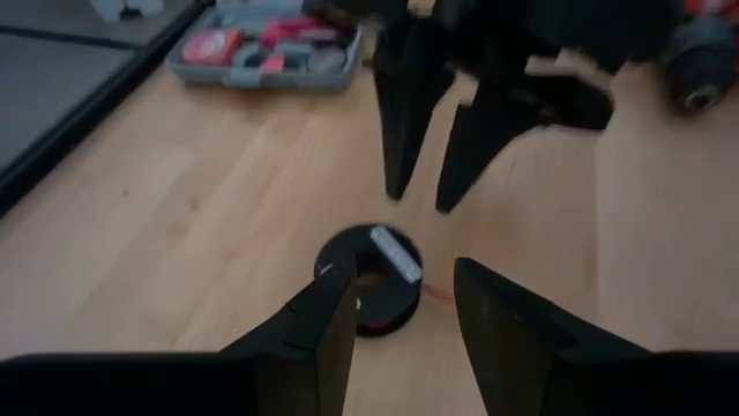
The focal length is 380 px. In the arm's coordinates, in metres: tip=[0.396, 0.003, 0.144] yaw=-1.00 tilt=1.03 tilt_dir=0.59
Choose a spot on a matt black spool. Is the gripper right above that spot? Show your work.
Matt black spool: pixel (388, 296)
Where the gripper would land: (397, 395)
Error right in the picture ≈ -0.004 m
Error up in the picture ≈ 0.047 m
Picture right, in the arm's axes = (cos(yaw), sin(yaw)) = (cos(-1.00), sin(-1.00)) = (0.540, -0.841)
Picture up, in the arm's axes = (-sin(yaw), cos(yaw)) = (0.841, 0.540)
Move = error right * picture right + error up * picture up = -0.004 * (0.540, -0.841) + 0.047 * (0.841, 0.540) = (0.037, 0.029) m
Target = tip + move = (0.396, 0.003) + (0.037, 0.029) = (0.433, 0.032) m
Length of the move = sqrt(0.037^2 + 0.029^2) = 0.047 m
Lined up (within 0.02 m)? 0.047 >= 0.02, so no
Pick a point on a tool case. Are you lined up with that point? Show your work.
Tool case: pixel (219, 73)
Where the gripper would land: (397, 395)
Error right in the picture ≈ -0.171 m
Error up in the picture ≈ 0.296 m
Picture right, in the arm's axes = (cos(yaw), sin(yaw)) = (cos(-1.00), sin(-1.00)) = (0.540, -0.841)
Picture up, in the arm's axes = (-sin(yaw), cos(yaw)) = (0.841, 0.540)
Move = error right * picture right + error up * picture up = -0.171 * (0.540, -0.841) + 0.296 * (0.841, 0.540) = (0.157, 0.304) m
Target = tip + move = (0.396, 0.003) + (0.157, 0.304) = (0.553, 0.307) m
Length of the move = sqrt(0.157^2 + 0.304^2) = 0.342 m
Lined up (within 0.02 m)? 0.342 >= 0.02, so no
